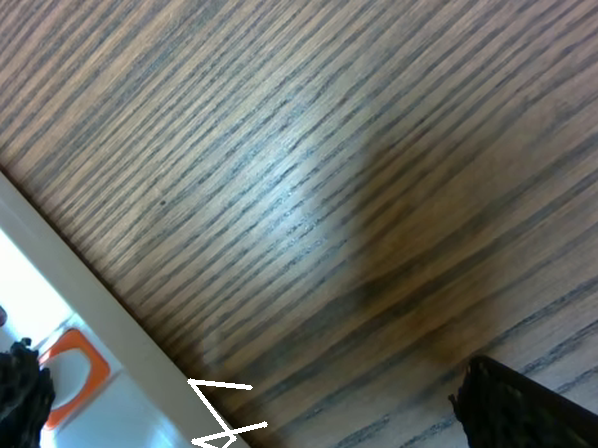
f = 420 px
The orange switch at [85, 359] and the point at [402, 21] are 11.6 centimeters apart.
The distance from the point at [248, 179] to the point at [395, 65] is 4.7 centimeters.
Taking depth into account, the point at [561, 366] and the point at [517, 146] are 5.4 centimeters apart.
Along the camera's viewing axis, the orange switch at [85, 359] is 10.3 centimeters out.
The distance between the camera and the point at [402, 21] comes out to 10.4 centimeters.
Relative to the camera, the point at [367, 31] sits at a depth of 10.5 centimeters.
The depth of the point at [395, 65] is 10.5 centimeters.
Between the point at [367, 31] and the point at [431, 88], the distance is 2.1 centimeters.
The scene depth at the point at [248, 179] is 11.3 centimeters.
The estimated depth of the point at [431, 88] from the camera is 10.4 centimeters.
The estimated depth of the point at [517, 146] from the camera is 10.3 centimeters.
